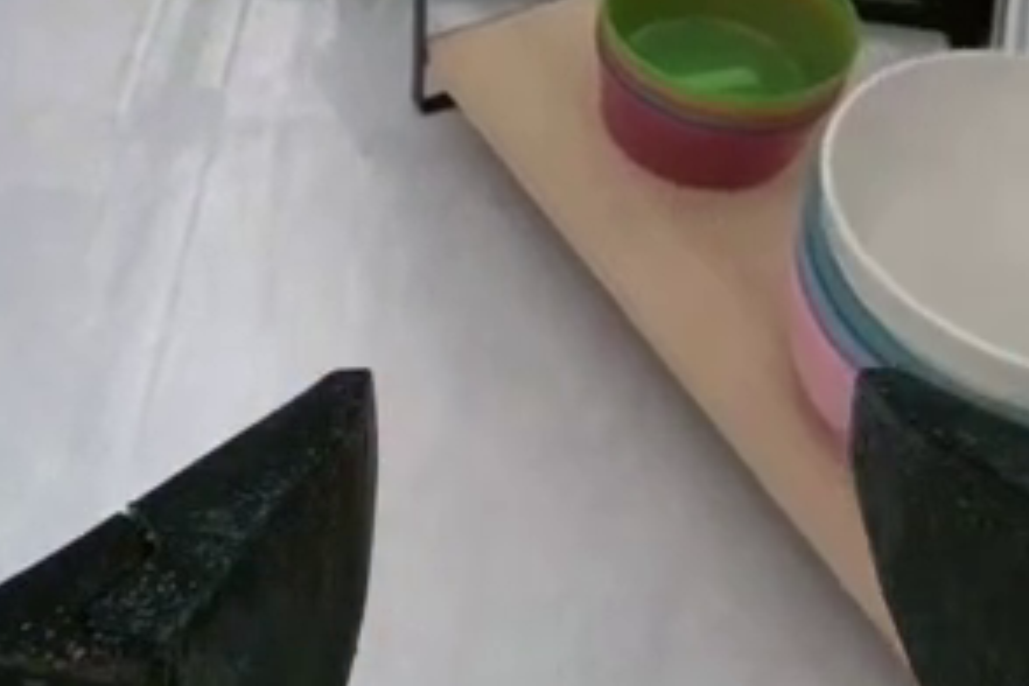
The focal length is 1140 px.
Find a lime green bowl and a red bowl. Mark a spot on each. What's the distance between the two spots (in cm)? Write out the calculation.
Lime green bowl: at (726, 19), depth ≈ 57.2 cm
Red bowl: at (701, 155), depth ≈ 53.0 cm
Offset across the image ≈ 7.4 cm
Depth offset = 57.2 - 53.0 = 4.2 cm
Distance = √(offset across the image² + depth offset²) = √(7.4² + 4.2²) = 8.5 cm
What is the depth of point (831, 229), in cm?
39.3
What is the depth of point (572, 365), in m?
0.53
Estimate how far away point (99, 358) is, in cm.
50.6
